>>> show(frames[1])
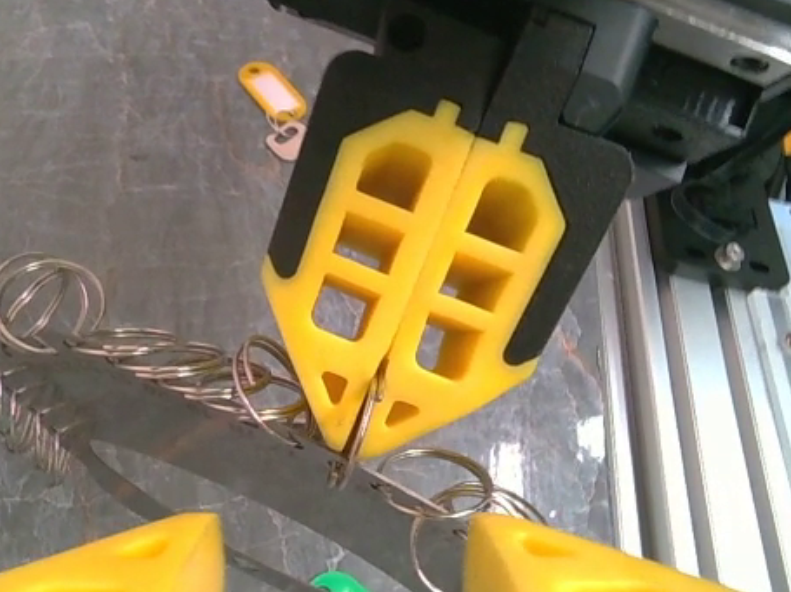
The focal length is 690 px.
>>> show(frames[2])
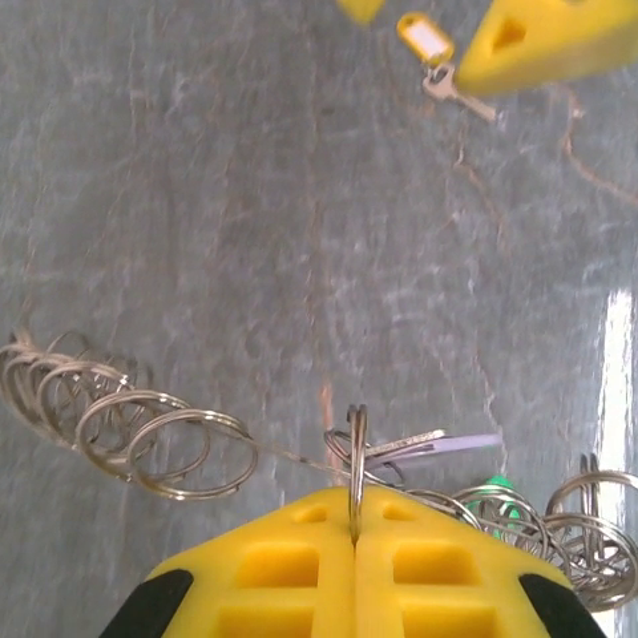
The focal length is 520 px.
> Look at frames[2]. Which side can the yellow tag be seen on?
Right.
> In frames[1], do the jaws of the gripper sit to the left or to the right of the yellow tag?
Right.
